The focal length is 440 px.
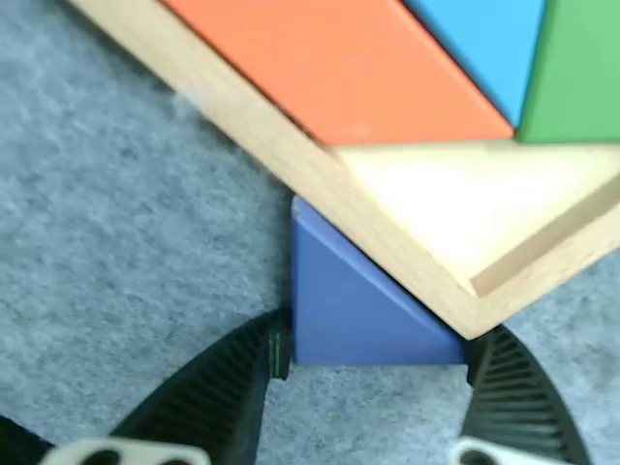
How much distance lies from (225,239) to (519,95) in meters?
0.07

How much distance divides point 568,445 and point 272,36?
0.09 m

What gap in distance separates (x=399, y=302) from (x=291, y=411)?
0.06 metres

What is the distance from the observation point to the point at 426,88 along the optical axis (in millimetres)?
73

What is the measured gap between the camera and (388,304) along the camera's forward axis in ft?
0.34

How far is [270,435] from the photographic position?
138mm

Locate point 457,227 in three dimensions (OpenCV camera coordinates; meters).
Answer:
(0.029, -0.001, 0.094)

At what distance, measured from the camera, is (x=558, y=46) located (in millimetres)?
67

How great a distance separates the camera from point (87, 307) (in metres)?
0.11

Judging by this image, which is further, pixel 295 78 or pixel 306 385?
pixel 306 385

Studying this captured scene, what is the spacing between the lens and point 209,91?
74 mm

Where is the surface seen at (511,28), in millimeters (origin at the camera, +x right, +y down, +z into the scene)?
(29, -31, 66)

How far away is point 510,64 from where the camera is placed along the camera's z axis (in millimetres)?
69

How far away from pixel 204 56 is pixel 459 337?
86 millimetres

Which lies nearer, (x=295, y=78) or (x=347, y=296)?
(x=295, y=78)

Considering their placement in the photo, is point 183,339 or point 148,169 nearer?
point 148,169

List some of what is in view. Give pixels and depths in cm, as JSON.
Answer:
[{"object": "wooden tray", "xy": [242, 126], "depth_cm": 7.8}]

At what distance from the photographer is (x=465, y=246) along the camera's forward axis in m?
0.10
